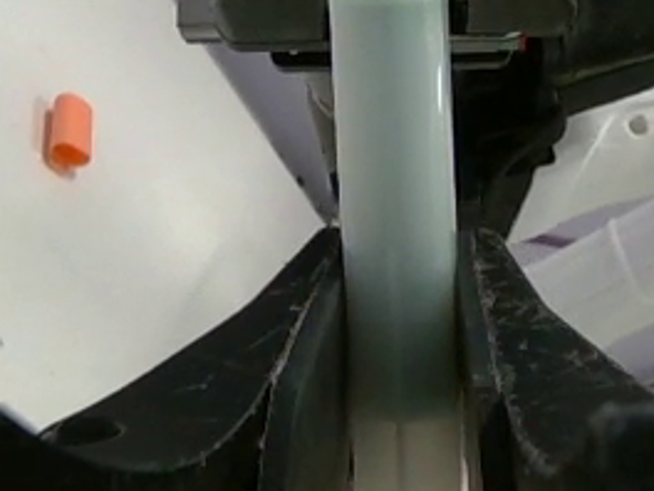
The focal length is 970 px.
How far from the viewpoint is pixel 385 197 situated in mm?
116

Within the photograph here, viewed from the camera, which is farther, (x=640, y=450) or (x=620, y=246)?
(x=620, y=246)

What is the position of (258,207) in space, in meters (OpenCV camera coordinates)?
(-0.049, -0.030, 0.736)

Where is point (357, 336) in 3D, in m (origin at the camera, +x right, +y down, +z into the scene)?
(0.003, 0.009, 0.100)

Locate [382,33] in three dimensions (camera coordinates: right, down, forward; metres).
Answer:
(0.007, -0.025, 0.112)

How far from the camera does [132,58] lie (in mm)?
670

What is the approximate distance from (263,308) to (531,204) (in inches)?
9.73

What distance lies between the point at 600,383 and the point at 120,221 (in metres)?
0.514

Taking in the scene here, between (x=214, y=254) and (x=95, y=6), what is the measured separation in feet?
0.605

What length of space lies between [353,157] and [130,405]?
45mm

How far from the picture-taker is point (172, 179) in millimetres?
648

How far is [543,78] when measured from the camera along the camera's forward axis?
0.289m

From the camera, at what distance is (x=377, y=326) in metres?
0.117

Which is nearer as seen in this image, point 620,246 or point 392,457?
point 392,457

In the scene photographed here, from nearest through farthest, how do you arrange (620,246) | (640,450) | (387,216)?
1. (640,450)
2. (387,216)
3. (620,246)

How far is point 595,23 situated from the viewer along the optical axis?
26.8 cm

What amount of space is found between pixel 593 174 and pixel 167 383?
0.918 ft

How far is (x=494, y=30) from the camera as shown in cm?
17.6

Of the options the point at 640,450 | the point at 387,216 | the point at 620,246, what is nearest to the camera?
the point at 640,450

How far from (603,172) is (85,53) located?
1.268ft

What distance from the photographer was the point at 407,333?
0.117 m

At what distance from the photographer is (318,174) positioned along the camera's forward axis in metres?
0.852
